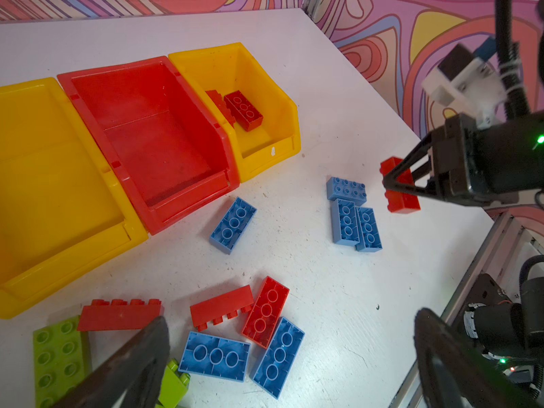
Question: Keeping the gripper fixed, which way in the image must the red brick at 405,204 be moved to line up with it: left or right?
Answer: left

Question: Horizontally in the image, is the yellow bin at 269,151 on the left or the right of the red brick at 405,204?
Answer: left

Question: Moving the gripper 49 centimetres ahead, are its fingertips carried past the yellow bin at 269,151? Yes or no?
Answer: yes

